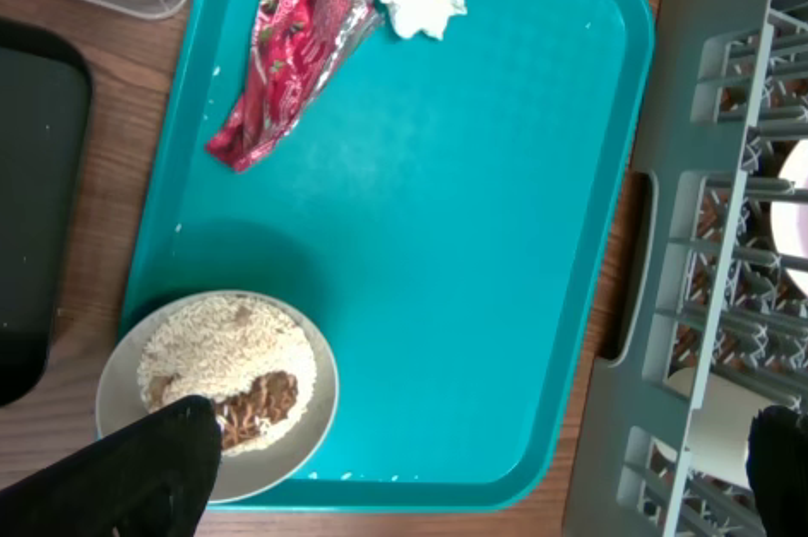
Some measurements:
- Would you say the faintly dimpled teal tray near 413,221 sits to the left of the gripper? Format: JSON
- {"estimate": true}
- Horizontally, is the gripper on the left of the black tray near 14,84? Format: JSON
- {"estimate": false}
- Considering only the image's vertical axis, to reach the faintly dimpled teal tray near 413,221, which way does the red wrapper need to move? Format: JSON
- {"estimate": "down"}
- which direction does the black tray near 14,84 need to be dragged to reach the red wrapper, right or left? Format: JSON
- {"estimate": "right"}
